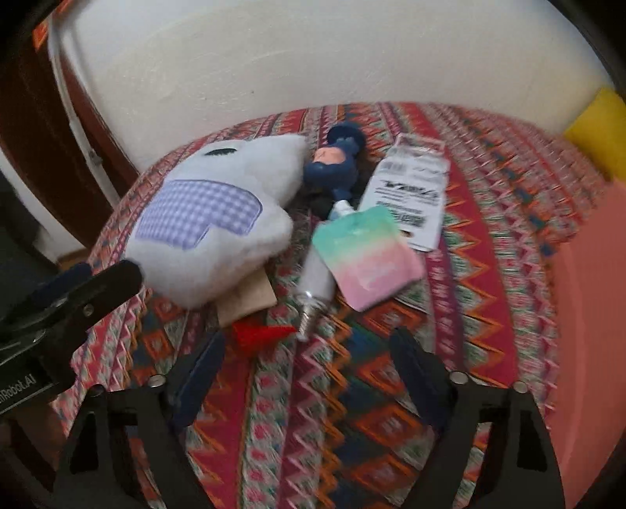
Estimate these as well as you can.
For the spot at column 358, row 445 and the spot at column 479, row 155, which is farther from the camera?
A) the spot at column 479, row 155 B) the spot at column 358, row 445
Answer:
A)
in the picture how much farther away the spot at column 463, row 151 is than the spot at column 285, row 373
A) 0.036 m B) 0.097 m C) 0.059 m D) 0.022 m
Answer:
B)
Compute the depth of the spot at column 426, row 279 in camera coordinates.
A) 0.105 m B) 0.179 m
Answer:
B)
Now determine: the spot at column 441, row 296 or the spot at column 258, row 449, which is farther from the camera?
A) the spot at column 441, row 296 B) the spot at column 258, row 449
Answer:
A)
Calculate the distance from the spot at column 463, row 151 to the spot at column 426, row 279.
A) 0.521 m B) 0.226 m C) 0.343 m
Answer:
B)
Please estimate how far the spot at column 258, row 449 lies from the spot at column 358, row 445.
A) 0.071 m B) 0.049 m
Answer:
A)
